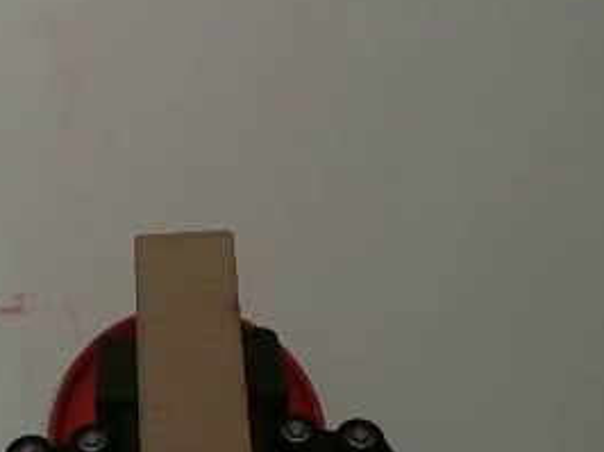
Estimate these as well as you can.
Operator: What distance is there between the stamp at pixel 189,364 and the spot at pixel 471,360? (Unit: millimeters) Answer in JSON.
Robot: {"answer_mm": 112}
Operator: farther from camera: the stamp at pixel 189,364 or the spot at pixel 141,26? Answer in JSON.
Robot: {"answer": "spot at pixel 141,26"}
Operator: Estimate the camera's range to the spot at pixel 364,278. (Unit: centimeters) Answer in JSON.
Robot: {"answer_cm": 25.0}
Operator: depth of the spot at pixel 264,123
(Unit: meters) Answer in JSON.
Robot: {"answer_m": 0.260}
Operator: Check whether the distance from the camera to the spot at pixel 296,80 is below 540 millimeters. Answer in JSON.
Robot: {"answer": true}
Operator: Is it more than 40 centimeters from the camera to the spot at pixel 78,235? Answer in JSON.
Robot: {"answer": false}
